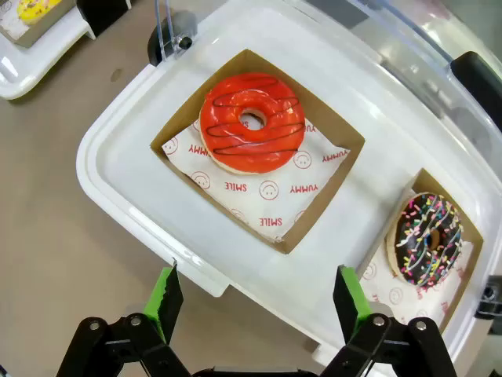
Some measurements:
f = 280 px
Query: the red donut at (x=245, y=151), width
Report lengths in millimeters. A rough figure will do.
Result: Around 88 mm
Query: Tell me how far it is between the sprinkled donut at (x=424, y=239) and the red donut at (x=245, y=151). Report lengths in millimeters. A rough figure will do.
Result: Around 186 mm
